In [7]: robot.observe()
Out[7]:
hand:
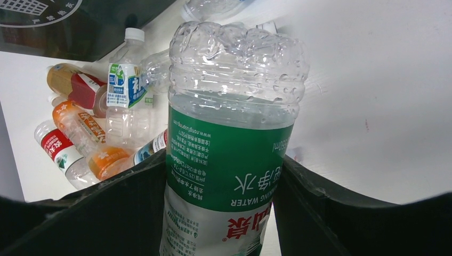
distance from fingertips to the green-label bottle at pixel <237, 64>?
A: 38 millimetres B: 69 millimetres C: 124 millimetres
B
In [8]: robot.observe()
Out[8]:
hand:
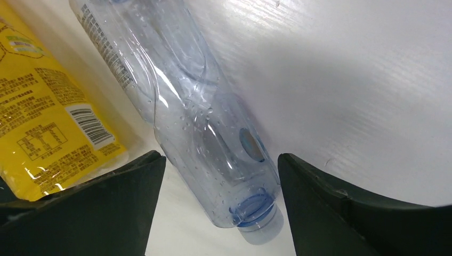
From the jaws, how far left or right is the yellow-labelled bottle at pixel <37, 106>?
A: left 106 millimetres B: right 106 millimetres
A
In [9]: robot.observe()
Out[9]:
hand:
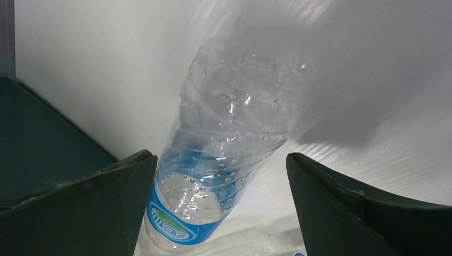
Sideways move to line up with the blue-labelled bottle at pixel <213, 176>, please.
left 5 millimetres
